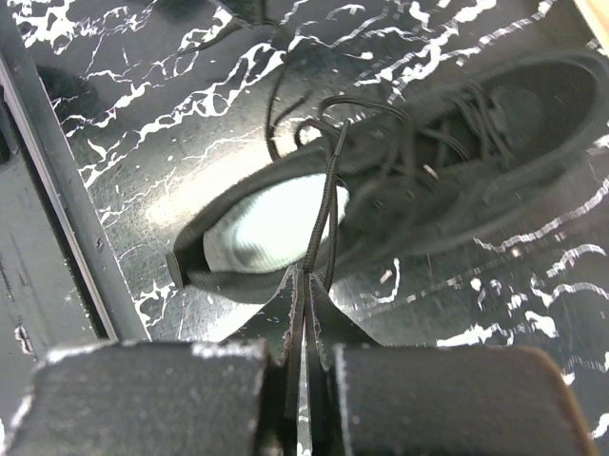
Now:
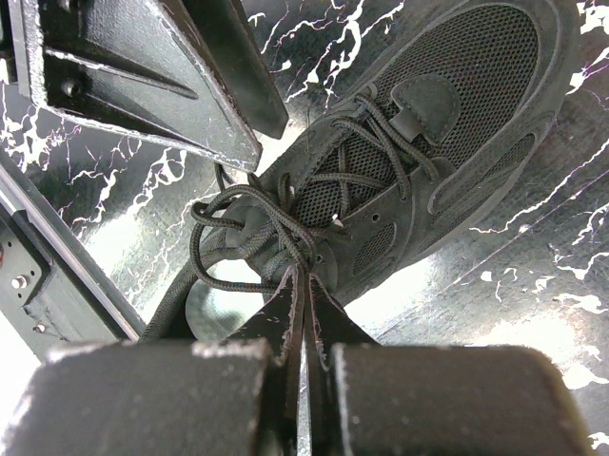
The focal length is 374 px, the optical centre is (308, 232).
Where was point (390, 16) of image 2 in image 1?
[467, 54]
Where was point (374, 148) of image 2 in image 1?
[468, 129]
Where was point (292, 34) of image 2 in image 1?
[382, 34]
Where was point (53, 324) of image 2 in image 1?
out of view
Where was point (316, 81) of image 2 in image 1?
[389, 78]
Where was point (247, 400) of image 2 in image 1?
on the gripper
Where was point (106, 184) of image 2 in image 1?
[129, 93]
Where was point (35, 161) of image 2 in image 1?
[49, 40]
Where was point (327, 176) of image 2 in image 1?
[435, 132]
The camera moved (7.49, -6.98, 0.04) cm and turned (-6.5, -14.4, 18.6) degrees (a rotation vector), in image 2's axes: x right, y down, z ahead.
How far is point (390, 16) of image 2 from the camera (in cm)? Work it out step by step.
Same point in image 1: (467, 54)
Lens distortion: small
Without the rotation = (467, 54) rotated by (6.5, 14.4, -18.6) degrees = (518, -100)
Parallax in x = 518 − 390 = 128 px
Pixels from centre = 518 − 308 = 210 px
Depth = (focal length × move right − pixels from centre × move ahead) ÷ parallax = (374 × 7.49 − 210 × 0.04) ÷ 128 = (2801.26 − 8.4) ÷ 128 = 2792.86 ÷ 128 = 21.8 cm
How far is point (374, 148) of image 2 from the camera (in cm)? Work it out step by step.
Same point in image 1: (468, 129)
Lens distortion: small
Without the rotation = (468, 129) rotated by (6.5, 14.4, -18.6) degrees = (545, -10)
Parallax in x = 545 − 374 = 171 px
Pixels from centre = 545 − 308 = 237 px
Depth = (focal length × move right − pixels from centre × move ahead) ÷ parallax = (374 × 7.49 − 237 × 0.04) ÷ 171 = (2801.26 − 9.48) ÷ 171 = 2791.78 ÷ 171 = 16.3 cm
